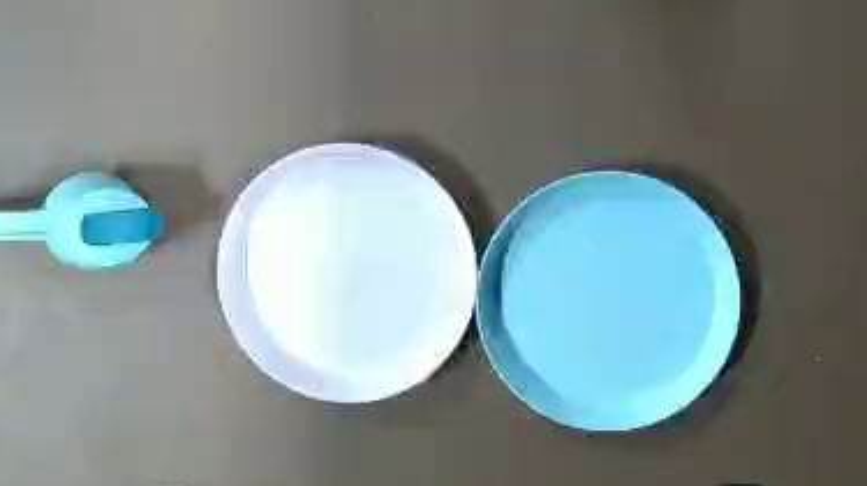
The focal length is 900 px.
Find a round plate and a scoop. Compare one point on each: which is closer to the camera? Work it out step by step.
Round plate: at (347, 260), depth ≈ 64.1 cm
Scoop: at (95, 223), depth ≈ 58.2 cm
Compare the depths: 58.2 < 64.1
Closer: scoop
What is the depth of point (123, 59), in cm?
63.9
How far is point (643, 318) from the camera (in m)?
0.637
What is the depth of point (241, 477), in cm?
66.1
